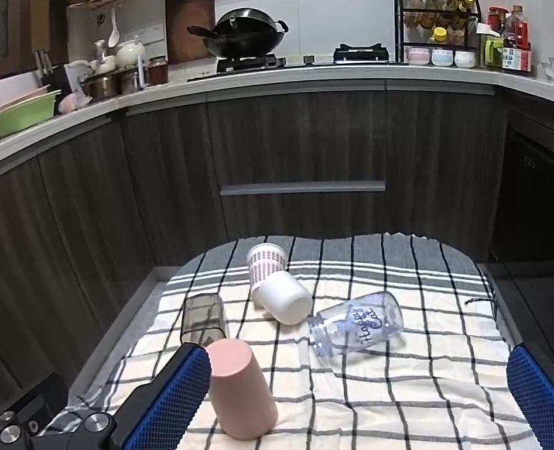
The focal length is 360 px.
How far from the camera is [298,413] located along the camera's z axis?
0.39 metres

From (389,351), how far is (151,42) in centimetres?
184.3

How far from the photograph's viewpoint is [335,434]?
355 millimetres

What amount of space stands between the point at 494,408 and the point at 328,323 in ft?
0.79

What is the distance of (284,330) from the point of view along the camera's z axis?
53.5 cm

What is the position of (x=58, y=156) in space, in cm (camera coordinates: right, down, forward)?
(-70.2, -21.5, 97.2)

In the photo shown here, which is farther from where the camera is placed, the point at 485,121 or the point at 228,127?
the point at 228,127

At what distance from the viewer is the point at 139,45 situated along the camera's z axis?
156.8 cm

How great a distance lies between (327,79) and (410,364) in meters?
0.91

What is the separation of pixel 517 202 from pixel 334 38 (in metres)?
1.10

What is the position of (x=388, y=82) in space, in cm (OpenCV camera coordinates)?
(33.1, -45.2, 103.1)

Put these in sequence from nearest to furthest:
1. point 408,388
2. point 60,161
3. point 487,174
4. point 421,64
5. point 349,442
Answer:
point 349,442 → point 408,388 → point 60,161 → point 487,174 → point 421,64

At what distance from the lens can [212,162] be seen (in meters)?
1.29

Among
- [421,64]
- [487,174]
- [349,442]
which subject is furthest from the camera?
[421,64]

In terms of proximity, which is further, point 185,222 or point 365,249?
point 185,222

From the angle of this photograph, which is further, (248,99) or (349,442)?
(248,99)

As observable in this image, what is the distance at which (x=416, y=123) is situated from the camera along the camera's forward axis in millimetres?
1068

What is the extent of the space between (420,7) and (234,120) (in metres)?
0.88

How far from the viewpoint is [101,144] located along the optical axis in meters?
1.18

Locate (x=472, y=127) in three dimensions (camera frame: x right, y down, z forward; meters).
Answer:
(0.622, -0.332, 1.024)

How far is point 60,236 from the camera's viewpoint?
995 millimetres

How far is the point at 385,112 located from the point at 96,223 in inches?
41.51

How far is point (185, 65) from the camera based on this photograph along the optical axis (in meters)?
1.67
